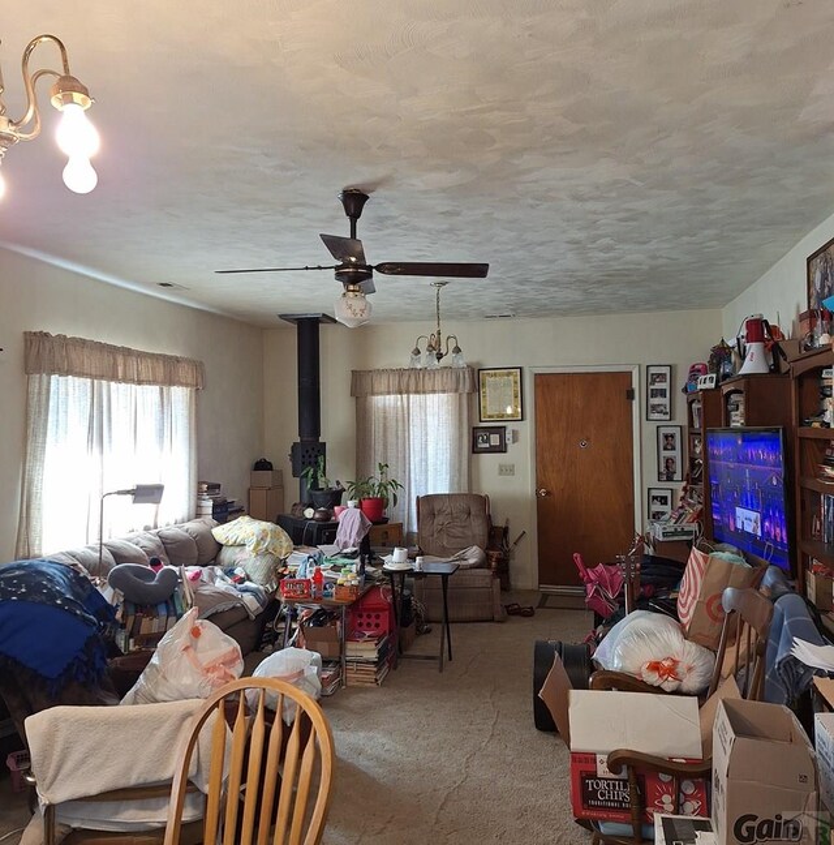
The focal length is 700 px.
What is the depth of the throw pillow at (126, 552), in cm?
453.9
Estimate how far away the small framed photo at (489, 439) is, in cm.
661.3
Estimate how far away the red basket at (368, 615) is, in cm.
429.3
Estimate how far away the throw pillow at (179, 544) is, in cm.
509.8
